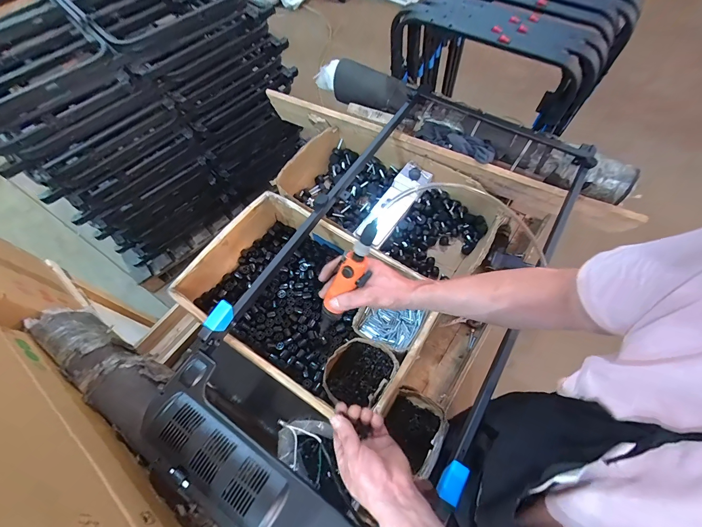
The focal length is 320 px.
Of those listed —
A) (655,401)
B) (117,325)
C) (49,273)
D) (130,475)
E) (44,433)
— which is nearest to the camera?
(655,401)

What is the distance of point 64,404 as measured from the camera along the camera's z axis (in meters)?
0.546

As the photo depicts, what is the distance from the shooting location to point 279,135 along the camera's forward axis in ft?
5.405

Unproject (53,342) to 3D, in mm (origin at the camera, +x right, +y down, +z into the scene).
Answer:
(-609, 161, 649)

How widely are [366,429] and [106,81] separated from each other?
125.1 centimetres

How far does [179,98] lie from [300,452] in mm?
1258

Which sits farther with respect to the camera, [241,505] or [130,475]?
[130,475]

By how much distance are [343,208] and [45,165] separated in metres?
0.984

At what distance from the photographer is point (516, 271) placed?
0.491 meters

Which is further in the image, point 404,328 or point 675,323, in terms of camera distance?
point 404,328

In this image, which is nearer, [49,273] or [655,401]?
[655,401]

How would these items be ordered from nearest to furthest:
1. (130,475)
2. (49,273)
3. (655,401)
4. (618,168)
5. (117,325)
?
(655,401)
(130,475)
(618,168)
(49,273)
(117,325)

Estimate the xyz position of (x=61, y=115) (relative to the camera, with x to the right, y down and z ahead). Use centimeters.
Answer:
(-89.7, -45.7, 98.3)

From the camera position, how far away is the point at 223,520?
0.473 metres

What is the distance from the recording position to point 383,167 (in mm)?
1015

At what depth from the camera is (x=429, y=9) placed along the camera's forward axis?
33.20 inches

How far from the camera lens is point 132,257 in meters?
1.541

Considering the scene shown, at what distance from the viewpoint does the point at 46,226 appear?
1806 millimetres

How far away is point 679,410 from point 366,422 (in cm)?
35.3

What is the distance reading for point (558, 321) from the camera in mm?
456

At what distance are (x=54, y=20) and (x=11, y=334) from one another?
1.287 meters

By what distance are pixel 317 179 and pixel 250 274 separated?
1.306 feet

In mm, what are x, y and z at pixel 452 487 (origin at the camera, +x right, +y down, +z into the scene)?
(149, 327, 464)
